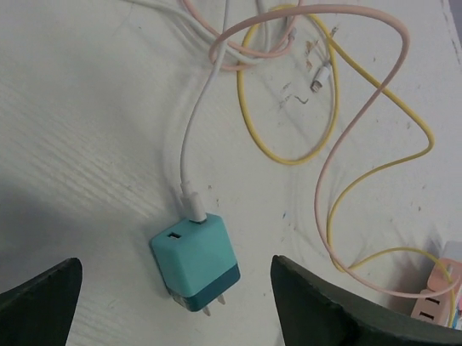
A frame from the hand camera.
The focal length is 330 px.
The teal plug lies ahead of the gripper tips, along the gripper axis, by 20 millimeters.
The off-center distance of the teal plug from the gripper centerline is 8 millimeters right.
